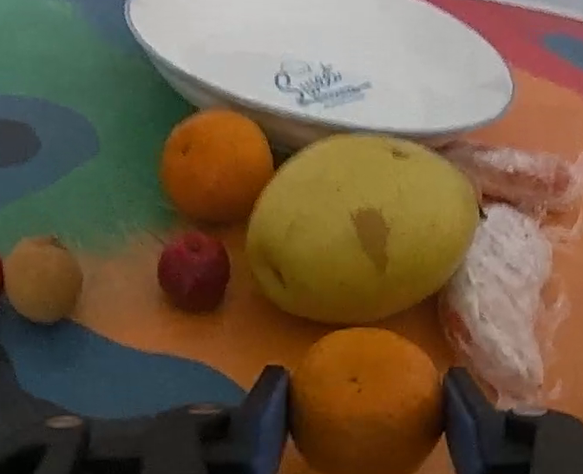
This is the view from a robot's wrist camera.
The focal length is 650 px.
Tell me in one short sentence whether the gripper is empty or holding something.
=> The gripper is holding an orange fruit.
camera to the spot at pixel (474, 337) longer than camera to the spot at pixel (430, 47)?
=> nope
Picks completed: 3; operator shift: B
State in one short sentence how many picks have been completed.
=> 3 picks have been completed.
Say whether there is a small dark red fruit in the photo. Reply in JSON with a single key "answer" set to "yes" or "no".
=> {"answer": "yes"}
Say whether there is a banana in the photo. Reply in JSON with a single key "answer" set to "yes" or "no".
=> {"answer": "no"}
